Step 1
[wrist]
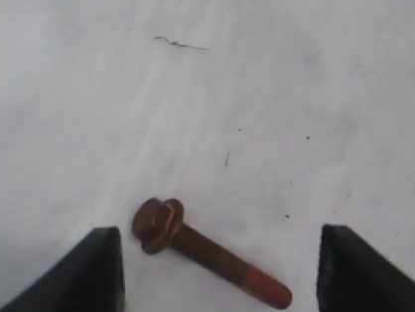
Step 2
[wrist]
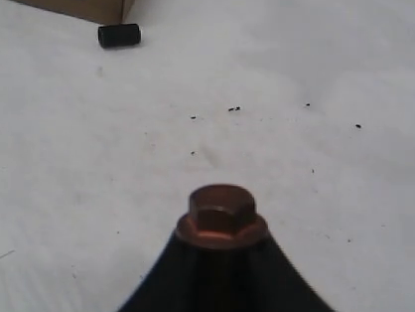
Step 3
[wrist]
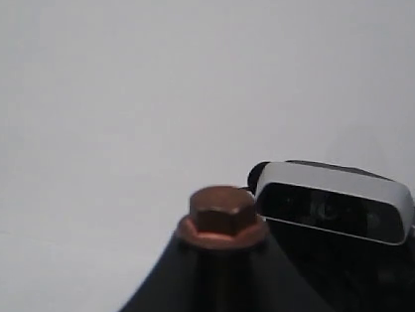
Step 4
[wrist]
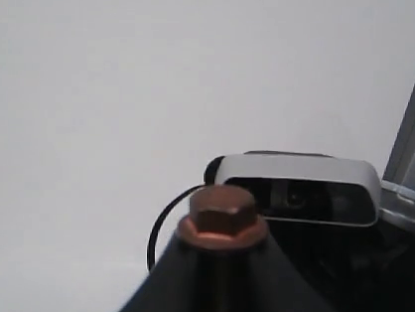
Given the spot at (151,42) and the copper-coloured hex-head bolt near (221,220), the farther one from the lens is the spot at (151,42).
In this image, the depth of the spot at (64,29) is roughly 0.66 m.
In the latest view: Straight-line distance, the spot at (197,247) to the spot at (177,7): 0.60 m.
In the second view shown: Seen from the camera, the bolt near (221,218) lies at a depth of 0.10 m.
